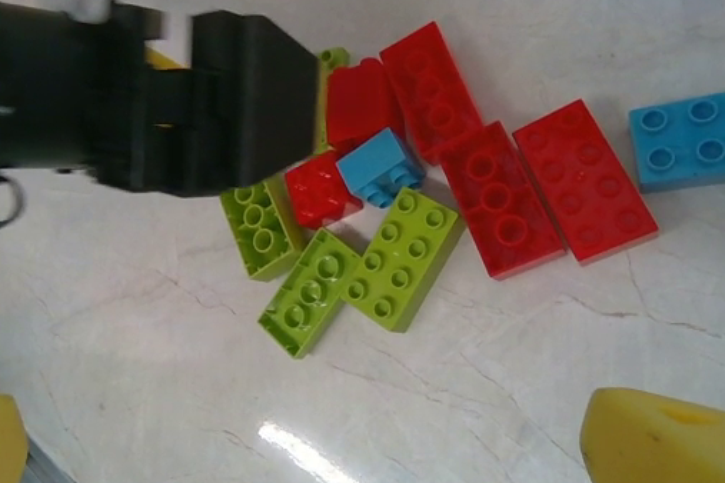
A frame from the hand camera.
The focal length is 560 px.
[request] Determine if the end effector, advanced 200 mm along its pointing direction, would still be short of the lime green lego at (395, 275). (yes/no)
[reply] no
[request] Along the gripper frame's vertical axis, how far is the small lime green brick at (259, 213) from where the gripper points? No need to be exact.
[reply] 71 mm down
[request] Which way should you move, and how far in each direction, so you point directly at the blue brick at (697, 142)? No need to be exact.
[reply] 153 mm right, then 1 mm up
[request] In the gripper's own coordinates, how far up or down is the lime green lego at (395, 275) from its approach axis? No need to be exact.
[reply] 72 mm down
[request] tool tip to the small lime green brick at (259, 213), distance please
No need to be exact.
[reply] roughly 230 mm
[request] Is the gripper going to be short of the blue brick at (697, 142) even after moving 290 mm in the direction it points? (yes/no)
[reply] no
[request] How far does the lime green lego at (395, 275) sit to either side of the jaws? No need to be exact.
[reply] 46 mm right
